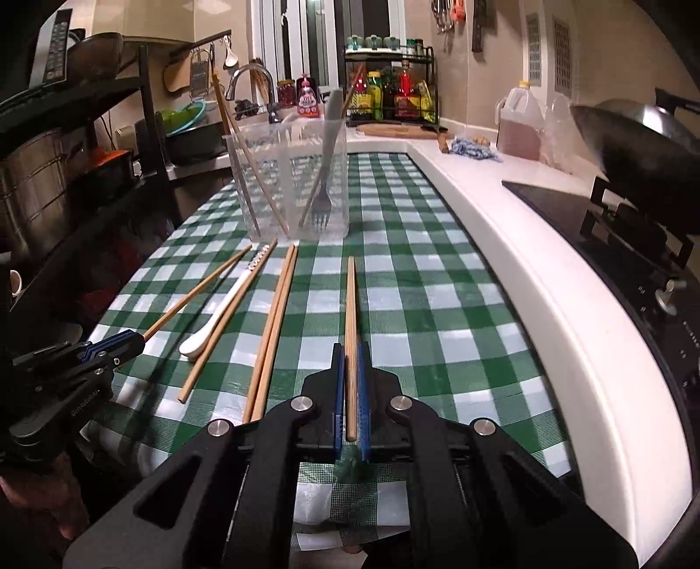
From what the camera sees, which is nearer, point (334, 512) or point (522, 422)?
point (334, 512)

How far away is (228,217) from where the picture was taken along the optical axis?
1.411 feet

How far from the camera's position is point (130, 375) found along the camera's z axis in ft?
0.59

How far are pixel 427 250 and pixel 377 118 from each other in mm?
984

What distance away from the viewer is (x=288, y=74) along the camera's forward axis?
3.421ft

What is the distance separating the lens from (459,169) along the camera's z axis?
0.43 metres

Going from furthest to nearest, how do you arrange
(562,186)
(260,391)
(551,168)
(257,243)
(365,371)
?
(551,168)
(562,186)
(257,243)
(260,391)
(365,371)

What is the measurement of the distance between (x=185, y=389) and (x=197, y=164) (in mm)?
804

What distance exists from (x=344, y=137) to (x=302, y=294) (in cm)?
18.0

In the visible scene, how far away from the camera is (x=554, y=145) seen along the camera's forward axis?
0.52 m

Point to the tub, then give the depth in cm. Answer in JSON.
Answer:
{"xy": [289, 179], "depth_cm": 30.0}

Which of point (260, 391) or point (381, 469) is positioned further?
point (260, 391)

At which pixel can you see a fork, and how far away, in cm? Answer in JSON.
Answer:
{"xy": [324, 175], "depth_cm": 29.7}

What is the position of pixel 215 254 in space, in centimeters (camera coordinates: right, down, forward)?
(-18.4, -4.4, 33.3)

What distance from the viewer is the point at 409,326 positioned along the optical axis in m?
0.22

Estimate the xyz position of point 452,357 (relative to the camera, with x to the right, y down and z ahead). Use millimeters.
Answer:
(80, 56, 196)

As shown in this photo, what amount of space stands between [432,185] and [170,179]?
841mm

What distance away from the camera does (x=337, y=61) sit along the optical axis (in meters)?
0.98

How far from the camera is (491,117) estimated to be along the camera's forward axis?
2.236 ft
